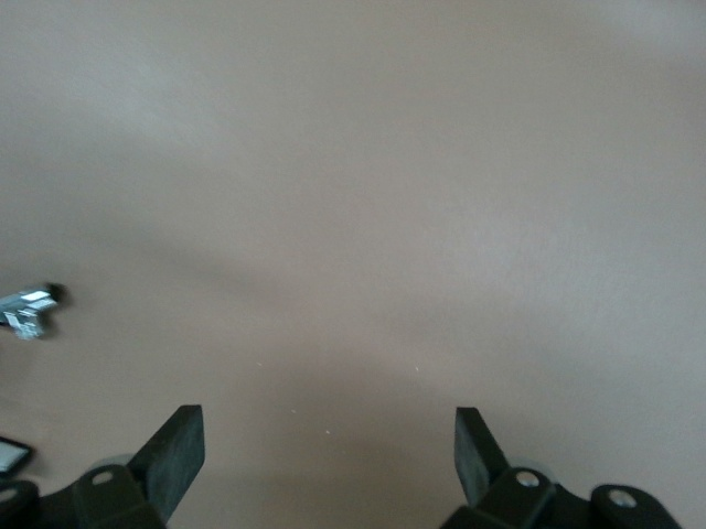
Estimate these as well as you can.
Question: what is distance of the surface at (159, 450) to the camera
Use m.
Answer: 0.120

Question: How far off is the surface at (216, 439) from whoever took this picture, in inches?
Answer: 14.5

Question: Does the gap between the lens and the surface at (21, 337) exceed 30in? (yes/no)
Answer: no

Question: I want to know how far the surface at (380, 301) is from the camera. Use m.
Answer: 0.359

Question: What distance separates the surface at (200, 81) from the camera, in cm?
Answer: 32.8

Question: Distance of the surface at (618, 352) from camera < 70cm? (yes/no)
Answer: yes

